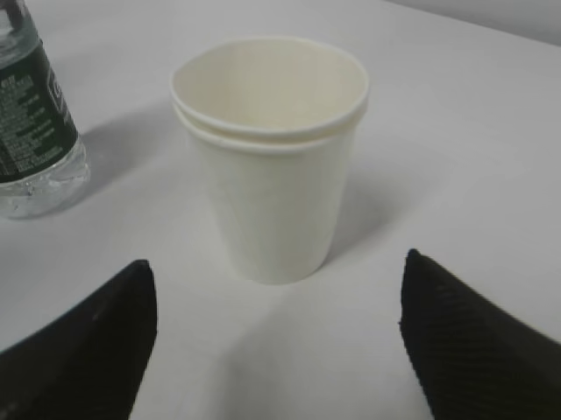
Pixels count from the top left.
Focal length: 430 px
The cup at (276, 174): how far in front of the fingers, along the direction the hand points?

~3 cm.

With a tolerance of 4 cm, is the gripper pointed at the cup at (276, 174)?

Yes.

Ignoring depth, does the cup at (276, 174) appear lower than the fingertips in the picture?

No.

